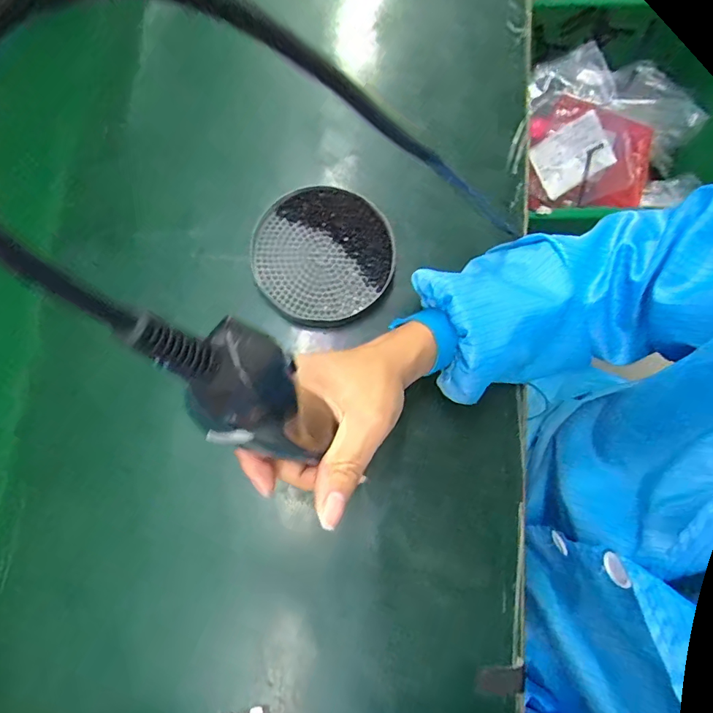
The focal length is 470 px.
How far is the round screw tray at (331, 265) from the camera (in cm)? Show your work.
Opposite edges: (250, 256), (394, 256)
True size ~ 11.7 cm
Apparent size = 394 - 250 = 144 px
Depth = focal length * true size / apparent size = 470 * 11.7 / 144 = 38.2 cm
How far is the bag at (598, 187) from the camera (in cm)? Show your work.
Opposite edges: (530, 149), (651, 149)
True size ~ 18.5 cm
Apparent size = 651 - 530 = 121 px
Depth = focal length * true size / apparent size = 470 * 18.5 / 121 = 71.9 cm
